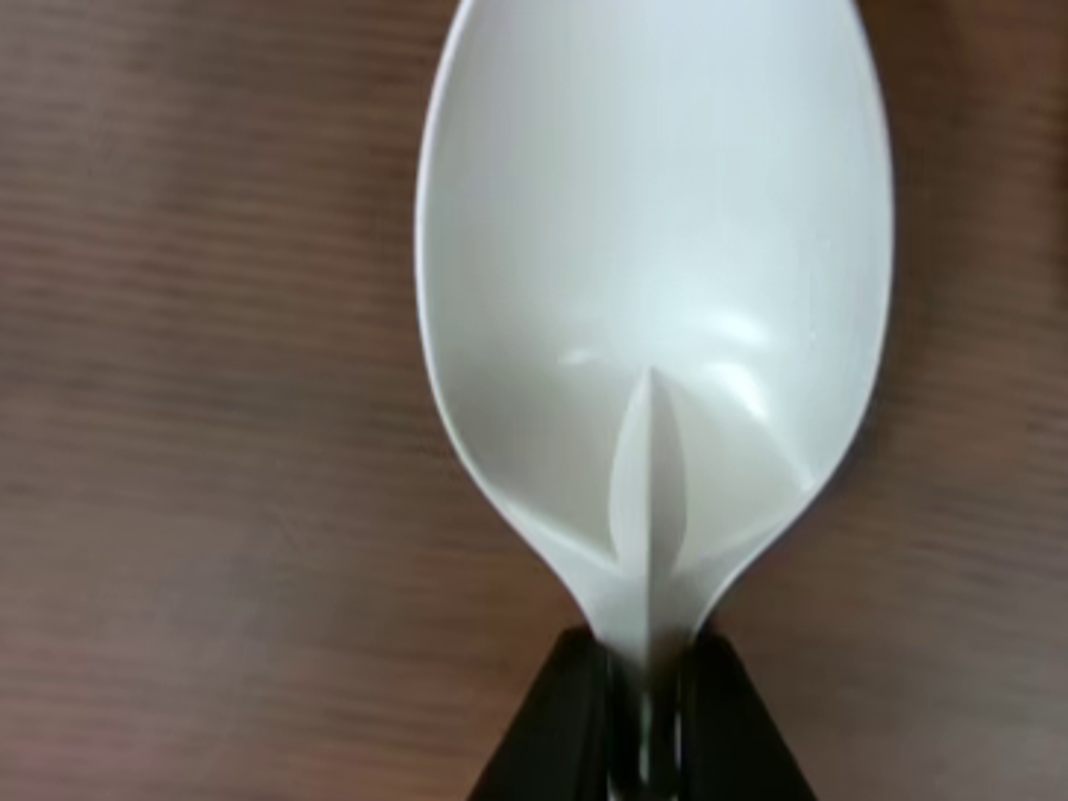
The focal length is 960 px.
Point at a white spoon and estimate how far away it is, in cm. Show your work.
Location: (655, 180)
Edges: (418, 243), (890, 243)
Span in pixels = 890 - 418 = 472 px
True span: about 4.2 cm
Depth = focal length * true span / span in pixels = 960 * 4.2 / 472 = 8.5 cm
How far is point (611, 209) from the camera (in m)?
0.085
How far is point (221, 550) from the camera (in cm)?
9.6
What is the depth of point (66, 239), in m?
0.088
